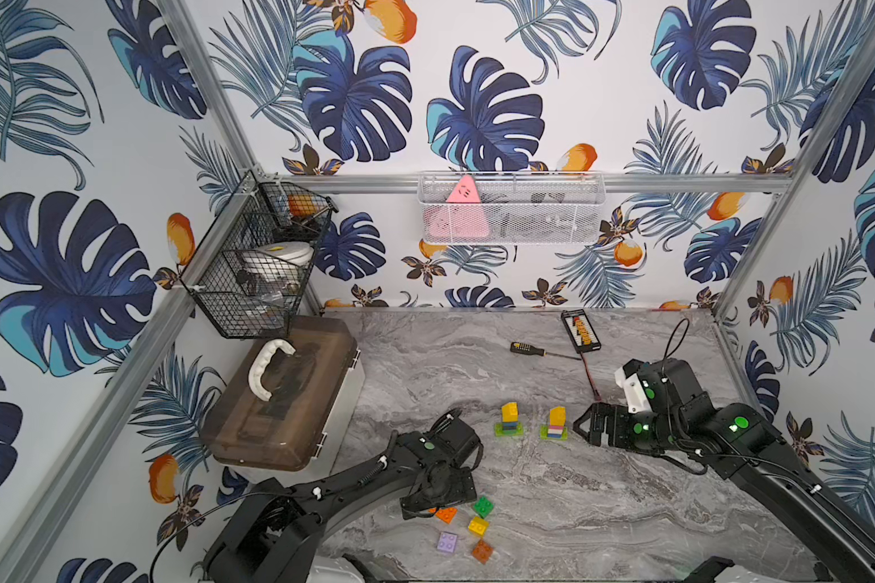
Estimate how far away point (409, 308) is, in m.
1.266
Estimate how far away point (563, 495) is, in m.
0.895
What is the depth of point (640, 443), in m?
0.629
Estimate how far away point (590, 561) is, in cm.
81.4
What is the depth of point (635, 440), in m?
0.633
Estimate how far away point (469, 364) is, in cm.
111.5
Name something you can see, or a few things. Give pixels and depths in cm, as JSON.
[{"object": "brown square lego brick", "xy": [483, 552], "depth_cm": 81.4}, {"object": "lime long base lego brick", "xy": [500, 429], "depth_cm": 96.6}, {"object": "yellow sloped lego brick", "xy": [479, 525], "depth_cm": 82.7}, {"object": "brown translucent tool case", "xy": [290, 374], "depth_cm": 85.9}, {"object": "black screwdriver bit case", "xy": [584, 337], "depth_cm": 114.8}, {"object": "purple square lego brick", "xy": [446, 542], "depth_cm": 82.2}]
